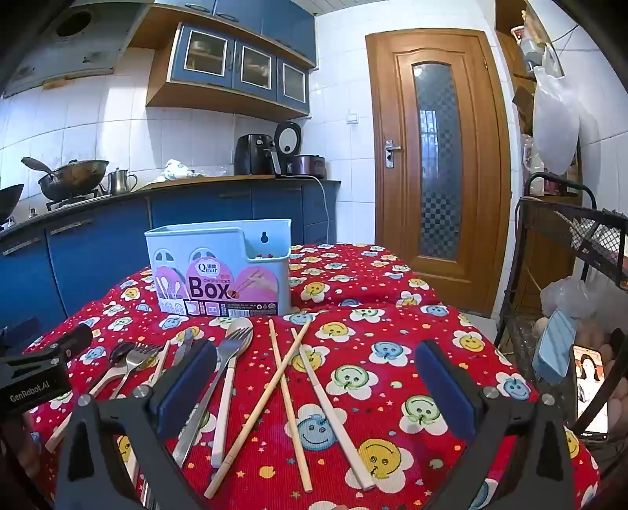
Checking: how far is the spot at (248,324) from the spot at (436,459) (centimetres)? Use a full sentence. In the real scene, the spot at (248,324) and the spot at (436,459) are separated by 21.2 cm, point to point.
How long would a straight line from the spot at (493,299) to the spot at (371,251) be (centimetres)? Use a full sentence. The straight-line distance between the spot at (493,299) and the spot at (371,251) is 120.9 cm.
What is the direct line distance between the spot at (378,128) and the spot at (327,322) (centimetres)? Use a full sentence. A string stretched from the spot at (378,128) to the spot at (327,322) would measure 146.6 cm.
